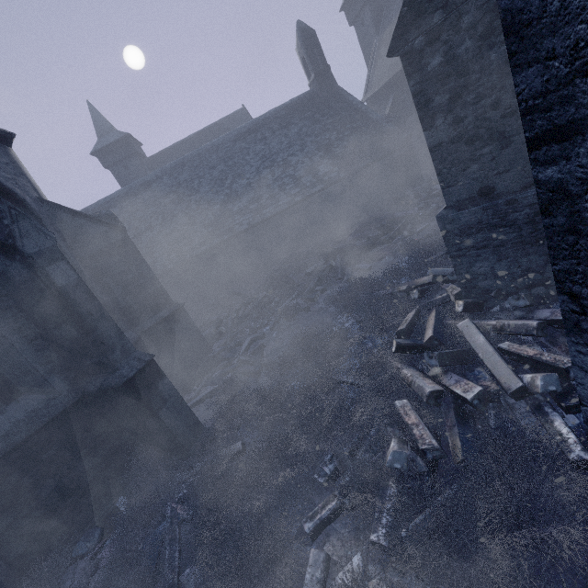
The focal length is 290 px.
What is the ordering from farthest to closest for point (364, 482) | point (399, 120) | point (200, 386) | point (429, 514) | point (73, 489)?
1. point (399, 120)
2. point (200, 386)
3. point (73, 489)
4. point (364, 482)
5. point (429, 514)

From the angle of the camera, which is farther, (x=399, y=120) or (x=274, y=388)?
(x=399, y=120)

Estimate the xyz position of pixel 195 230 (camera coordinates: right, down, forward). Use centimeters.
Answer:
(-606, -392, 1805)

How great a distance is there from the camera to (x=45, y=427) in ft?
15.9

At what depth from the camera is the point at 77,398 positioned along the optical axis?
5215 mm

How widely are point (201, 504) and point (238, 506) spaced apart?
0.65 meters

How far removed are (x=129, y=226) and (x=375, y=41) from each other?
1008 inches

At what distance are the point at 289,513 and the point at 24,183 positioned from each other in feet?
27.9

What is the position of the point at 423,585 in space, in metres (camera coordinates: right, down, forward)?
(1.19, 2.68, 2.70)

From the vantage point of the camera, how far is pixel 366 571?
304 cm

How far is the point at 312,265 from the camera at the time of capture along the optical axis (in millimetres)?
12570

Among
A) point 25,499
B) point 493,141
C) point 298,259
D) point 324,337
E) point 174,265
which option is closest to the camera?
point 493,141

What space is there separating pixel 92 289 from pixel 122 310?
37.2 inches

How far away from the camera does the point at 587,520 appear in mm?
2512

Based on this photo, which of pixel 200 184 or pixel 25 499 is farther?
pixel 200 184

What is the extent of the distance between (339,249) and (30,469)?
1072 cm

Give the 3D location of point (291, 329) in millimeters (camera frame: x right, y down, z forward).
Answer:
(-72, 1109, 9219)

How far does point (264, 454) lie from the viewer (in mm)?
4852

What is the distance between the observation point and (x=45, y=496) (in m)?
4.70

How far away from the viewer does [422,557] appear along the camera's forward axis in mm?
2756

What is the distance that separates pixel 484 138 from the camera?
412cm

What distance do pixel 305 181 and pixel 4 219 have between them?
1567 cm

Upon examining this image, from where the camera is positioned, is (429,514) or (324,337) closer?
(429,514)
